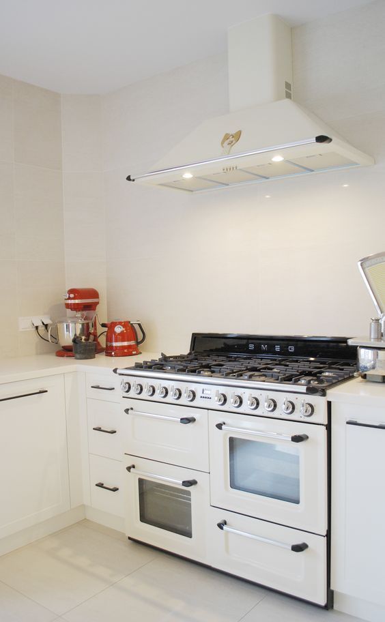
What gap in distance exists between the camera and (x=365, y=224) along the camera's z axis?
2379mm

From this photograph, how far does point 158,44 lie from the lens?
2736 mm

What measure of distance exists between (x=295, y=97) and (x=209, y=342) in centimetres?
132

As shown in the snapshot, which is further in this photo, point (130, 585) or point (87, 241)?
point (87, 241)

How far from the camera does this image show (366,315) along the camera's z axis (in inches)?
94.6

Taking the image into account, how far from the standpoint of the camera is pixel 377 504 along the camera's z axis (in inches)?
71.1

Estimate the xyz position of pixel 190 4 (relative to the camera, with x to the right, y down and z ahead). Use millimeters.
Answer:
(-11, -1379, 2354)

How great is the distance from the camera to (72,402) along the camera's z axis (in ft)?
9.09

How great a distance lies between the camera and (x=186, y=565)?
7.65ft

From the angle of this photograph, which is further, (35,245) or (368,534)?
(35,245)

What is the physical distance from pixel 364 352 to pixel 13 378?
1.59 metres

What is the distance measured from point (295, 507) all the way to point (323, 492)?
137mm

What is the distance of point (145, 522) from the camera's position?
97.4 inches

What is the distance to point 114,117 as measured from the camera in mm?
3348

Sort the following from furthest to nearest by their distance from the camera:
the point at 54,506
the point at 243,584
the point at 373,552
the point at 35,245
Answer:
the point at 35,245, the point at 54,506, the point at 243,584, the point at 373,552

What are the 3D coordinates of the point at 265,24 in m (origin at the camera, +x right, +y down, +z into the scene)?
(0.34, -1.34, 2.45)

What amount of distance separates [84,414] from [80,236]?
4.06 ft

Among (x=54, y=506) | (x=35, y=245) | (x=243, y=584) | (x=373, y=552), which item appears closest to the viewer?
(x=373, y=552)

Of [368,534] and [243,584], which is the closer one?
[368,534]

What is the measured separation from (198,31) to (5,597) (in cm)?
273

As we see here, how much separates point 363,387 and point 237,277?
1.09m

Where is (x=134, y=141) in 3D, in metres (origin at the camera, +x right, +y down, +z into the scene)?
(-0.36, -1.05, 3.25)

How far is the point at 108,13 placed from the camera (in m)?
2.42
